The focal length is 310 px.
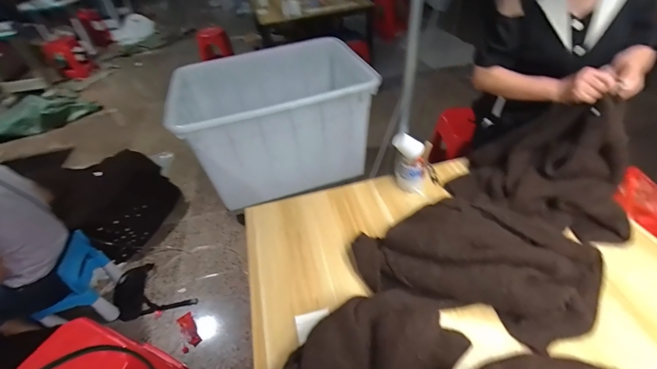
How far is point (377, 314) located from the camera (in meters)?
0.631

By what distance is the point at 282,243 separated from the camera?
85.1 centimetres

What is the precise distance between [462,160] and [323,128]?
0.684 meters

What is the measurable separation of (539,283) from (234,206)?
1405 mm

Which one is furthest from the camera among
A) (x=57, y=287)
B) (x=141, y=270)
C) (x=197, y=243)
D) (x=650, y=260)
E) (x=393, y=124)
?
(x=197, y=243)

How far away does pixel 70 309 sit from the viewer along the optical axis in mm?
1324

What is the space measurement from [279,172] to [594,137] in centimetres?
122.9

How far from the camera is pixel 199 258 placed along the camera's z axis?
171.8 centimetres

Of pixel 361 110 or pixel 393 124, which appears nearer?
pixel 393 124

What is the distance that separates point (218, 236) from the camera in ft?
5.709

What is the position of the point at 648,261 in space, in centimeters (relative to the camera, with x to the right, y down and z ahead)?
(72.8, 17.4, 70.6)

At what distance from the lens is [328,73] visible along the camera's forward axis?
2158mm

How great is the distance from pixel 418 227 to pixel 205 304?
116.8cm

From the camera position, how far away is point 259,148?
144.6cm

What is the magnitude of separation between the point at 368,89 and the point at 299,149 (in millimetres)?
432

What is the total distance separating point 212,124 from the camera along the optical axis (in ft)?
4.108

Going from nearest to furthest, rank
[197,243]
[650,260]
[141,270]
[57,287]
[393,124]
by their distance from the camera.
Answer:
[650,260], [393,124], [57,287], [141,270], [197,243]

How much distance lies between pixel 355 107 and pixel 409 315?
105.7cm

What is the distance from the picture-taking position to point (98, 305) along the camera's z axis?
4.501 ft

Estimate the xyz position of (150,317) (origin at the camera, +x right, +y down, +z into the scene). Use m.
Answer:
(-0.840, 0.627, 1.462)

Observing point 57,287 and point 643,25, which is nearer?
point 643,25

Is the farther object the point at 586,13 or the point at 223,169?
the point at 223,169

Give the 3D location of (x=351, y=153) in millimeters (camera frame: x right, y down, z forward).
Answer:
(120, -164, 1644)
